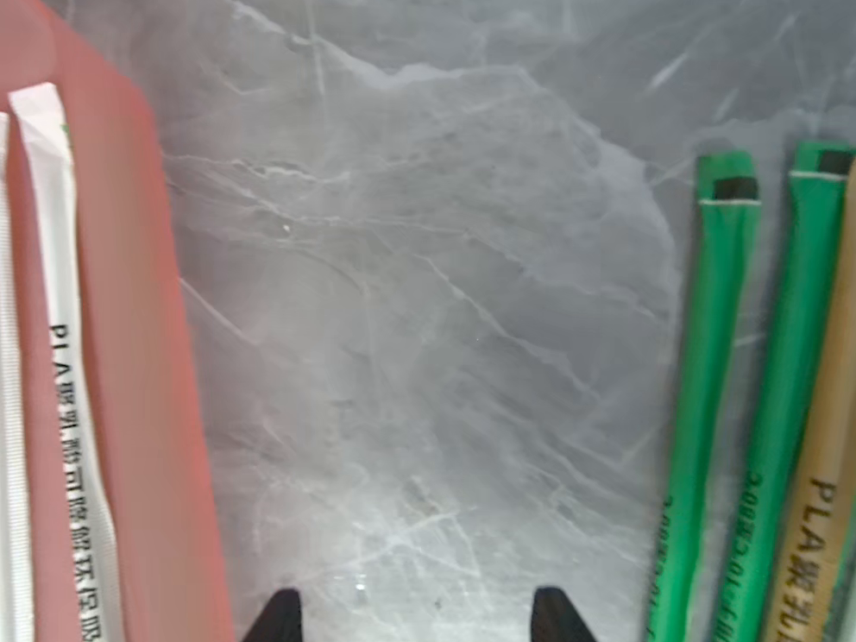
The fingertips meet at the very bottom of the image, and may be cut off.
the green straw at 725,188 distance to camera (cm): 13.6
gripper aim correction toward the green straw at 725,188 (cm): 7.0 right, 4.7 up
